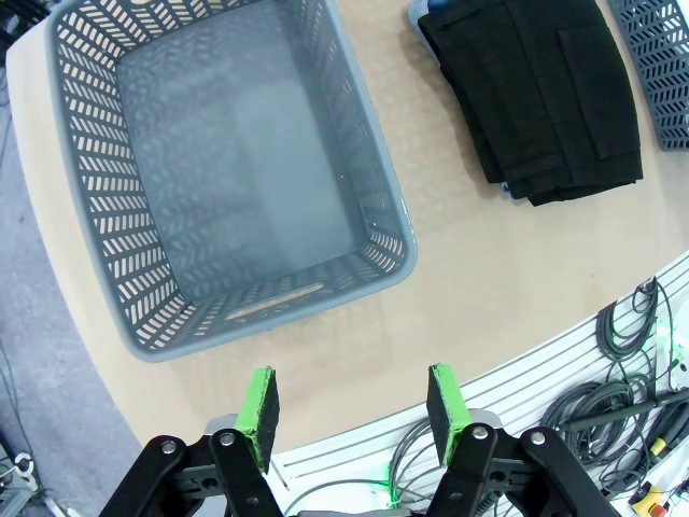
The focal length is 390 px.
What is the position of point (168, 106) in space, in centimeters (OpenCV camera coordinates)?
(-17.5, -15.5, 34.3)

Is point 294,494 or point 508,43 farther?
point 294,494

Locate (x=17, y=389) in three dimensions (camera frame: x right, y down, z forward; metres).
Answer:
(-1.408, 0.557, 1.188)

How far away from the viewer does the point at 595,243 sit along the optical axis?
414 mm

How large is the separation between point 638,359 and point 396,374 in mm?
596

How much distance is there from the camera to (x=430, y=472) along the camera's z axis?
582mm

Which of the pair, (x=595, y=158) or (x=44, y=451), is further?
(x=44, y=451)

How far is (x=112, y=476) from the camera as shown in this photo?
129.1 cm

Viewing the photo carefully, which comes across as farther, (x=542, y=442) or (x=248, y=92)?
(x=248, y=92)

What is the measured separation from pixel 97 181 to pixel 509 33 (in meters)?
0.372

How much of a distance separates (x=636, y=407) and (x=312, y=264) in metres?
0.733

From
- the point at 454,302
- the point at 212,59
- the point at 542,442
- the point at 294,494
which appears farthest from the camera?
the point at 294,494

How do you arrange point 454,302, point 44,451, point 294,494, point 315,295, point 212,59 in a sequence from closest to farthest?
point 315,295
point 212,59
point 454,302
point 294,494
point 44,451

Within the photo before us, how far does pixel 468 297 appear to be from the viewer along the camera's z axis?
1.331 ft

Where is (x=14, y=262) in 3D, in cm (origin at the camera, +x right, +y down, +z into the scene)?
(-127.6, 0.6, 112.4)

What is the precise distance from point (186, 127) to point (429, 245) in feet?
0.892

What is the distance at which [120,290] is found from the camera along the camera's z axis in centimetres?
26.2

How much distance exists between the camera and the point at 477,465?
0.279 ft

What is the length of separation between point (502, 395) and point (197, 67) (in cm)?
64.0

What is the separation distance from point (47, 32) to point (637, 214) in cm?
68.3

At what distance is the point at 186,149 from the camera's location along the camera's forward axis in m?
0.352

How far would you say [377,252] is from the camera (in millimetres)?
327

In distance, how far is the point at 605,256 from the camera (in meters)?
0.419
